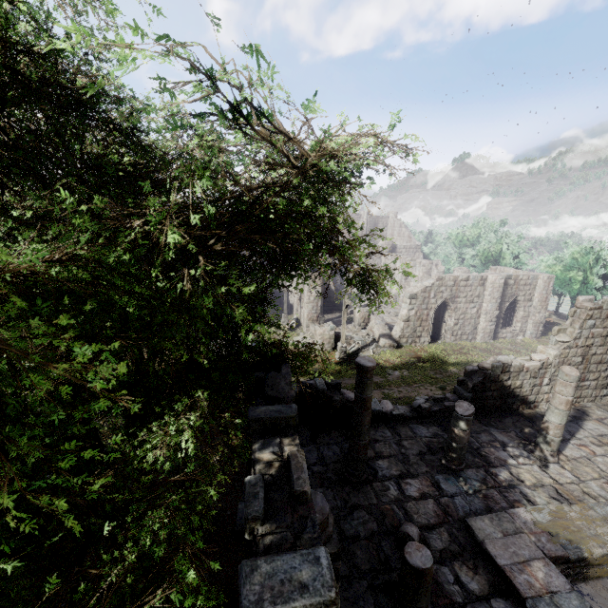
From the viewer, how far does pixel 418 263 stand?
114 ft

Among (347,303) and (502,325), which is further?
(502,325)

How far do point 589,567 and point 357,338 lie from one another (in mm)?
17888

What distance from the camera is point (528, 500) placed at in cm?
898

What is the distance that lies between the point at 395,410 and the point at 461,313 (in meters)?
16.5

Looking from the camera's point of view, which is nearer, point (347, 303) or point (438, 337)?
point (347, 303)

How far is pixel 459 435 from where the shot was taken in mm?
9758

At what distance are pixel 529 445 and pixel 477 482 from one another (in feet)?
11.3

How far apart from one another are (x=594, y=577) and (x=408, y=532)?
174 inches

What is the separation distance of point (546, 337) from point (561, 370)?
2241 cm

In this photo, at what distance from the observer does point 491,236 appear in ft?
123

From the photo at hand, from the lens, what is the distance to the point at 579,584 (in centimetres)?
712

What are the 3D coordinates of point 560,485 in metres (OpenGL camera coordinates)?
(8.04, -5.71, -9.55)

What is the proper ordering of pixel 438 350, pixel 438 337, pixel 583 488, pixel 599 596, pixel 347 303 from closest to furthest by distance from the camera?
pixel 599 596, pixel 583 488, pixel 347 303, pixel 438 350, pixel 438 337

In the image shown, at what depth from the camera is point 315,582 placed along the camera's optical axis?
254 cm

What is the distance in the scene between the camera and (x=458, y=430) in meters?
9.76

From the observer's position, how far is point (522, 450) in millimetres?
10977

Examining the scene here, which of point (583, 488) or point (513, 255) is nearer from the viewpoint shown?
point (583, 488)

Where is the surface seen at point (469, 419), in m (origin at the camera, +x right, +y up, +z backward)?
(5.21, -3.63, -9.56)

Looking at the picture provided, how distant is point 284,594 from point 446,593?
6631 millimetres

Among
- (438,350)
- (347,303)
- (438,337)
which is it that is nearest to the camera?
(347,303)

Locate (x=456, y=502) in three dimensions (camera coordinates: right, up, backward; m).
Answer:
(4.45, -5.78, -8.88)

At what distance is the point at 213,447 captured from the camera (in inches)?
532
